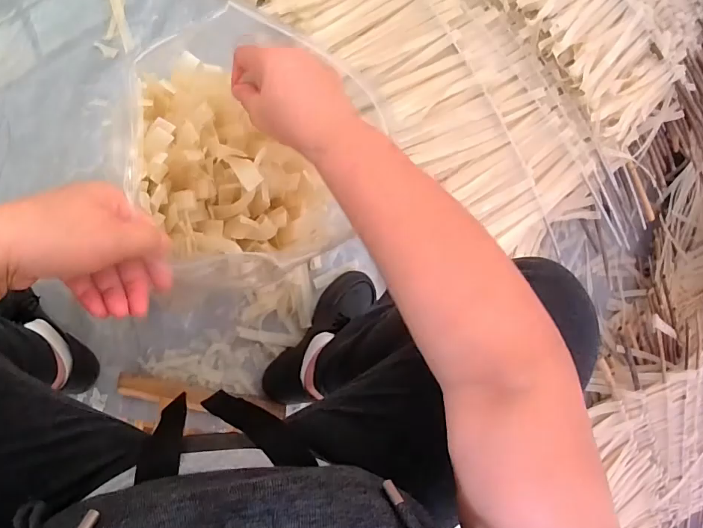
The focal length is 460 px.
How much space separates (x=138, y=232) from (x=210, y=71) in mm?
195

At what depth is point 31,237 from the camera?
0.188 m

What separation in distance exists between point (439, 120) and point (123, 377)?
676mm

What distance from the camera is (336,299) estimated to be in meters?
0.748

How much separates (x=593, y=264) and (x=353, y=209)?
1116 millimetres

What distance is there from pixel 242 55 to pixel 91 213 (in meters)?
0.207

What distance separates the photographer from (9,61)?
53.2 cm

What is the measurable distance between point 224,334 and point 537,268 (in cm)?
47.4

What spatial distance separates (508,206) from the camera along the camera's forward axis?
2.728 ft

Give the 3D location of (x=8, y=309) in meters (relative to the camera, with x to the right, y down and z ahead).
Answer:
(-0.429, 0.059, 0.460)

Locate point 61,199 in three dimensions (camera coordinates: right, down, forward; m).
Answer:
(-0.150, -0.036, 0.205)

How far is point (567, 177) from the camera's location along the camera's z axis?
83.3 centimetres

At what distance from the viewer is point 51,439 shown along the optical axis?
0.275 m

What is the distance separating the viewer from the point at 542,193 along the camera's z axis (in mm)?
830

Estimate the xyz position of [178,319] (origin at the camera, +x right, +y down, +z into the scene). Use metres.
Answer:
(-0.262, 0.085, 0.661)

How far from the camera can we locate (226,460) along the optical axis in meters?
0.327

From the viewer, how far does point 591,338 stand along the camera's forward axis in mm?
379

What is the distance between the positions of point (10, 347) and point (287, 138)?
35.5cm
